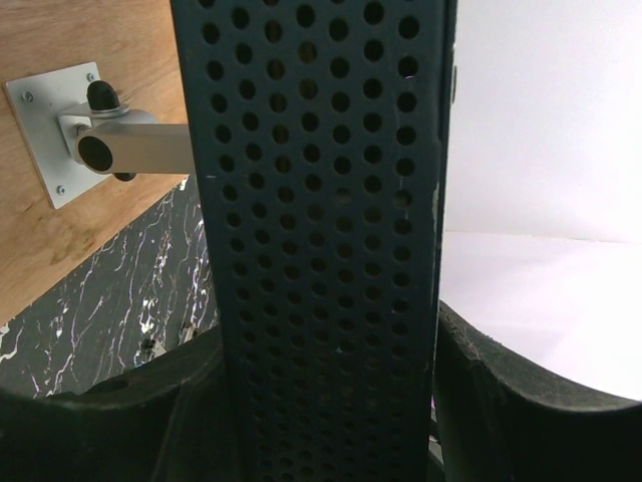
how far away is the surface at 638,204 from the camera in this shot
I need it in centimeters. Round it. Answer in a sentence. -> From the viewpoint of this photo, the surface at 638,204 is 89 cm away.
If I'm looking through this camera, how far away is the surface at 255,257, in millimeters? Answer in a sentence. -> The surface at 255,257 lies at roughly 80 mm from the camera.
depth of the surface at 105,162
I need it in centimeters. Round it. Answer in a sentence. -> Relative to the camera, the surface at 105,162 sits at a depth of 34 cm.
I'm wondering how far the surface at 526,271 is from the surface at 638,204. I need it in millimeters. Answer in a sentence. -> Between the surface at 638,204 and the surface at 526,271, the distance is 282 mm.
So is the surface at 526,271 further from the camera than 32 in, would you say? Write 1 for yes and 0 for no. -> 1
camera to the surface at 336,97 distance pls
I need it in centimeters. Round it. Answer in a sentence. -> Seen from the camera, the surface at 336,97 lies at a depth of 7 cm.
